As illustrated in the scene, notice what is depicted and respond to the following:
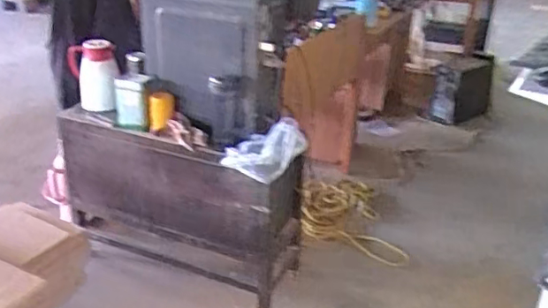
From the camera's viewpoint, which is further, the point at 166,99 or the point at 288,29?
the point at 288,29

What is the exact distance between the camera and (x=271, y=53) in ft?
5.613

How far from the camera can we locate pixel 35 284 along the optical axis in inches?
56.01

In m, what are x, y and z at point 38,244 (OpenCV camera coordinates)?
(-0.689, 0.263, 1.642)

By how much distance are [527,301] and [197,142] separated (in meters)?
1.309

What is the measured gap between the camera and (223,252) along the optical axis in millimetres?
1923

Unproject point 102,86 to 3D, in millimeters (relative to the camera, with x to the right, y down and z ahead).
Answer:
(-608, -241, 1988)

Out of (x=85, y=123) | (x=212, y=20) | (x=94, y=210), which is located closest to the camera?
(x=212, y=20)

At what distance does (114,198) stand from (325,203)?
970 mm

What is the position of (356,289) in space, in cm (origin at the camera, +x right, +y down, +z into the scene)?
(31.7, 52.1, 218.6)

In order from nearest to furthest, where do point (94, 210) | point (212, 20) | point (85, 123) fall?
point (212, 20) → point (85, 123) → point (94, 210)

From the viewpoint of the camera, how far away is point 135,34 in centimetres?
268.1

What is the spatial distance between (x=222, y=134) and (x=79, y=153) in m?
0.593

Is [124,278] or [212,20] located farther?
[124,278]

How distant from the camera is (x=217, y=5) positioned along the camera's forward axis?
165.9cm

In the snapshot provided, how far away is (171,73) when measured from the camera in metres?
1.912

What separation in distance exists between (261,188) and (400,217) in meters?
1.058

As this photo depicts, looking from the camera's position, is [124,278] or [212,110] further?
[124,278]

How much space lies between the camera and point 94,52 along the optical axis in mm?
2015

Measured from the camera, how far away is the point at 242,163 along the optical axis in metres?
1.695

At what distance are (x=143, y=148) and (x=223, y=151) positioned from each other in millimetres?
302

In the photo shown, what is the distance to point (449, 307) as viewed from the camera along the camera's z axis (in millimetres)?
2039

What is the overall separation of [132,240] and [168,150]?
0.524 m
